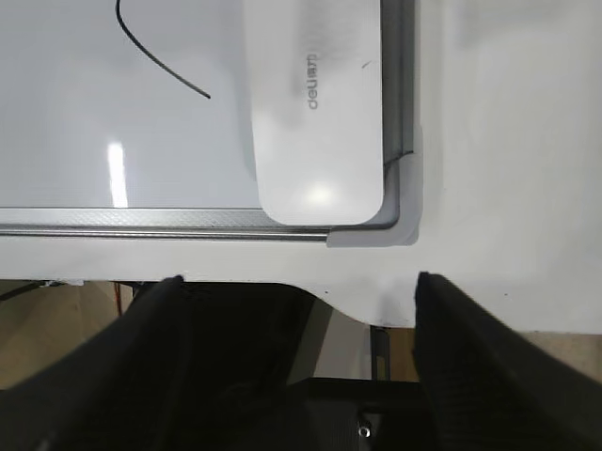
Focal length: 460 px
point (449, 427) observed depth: 10 cm
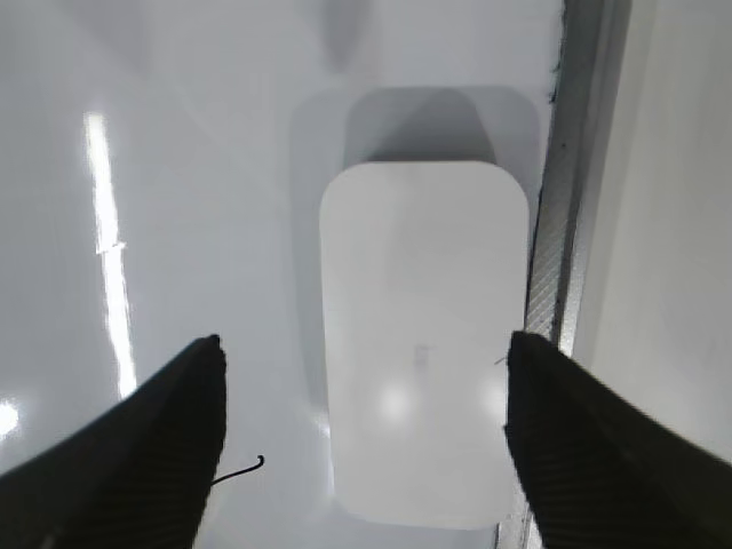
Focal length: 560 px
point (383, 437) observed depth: 18 cm
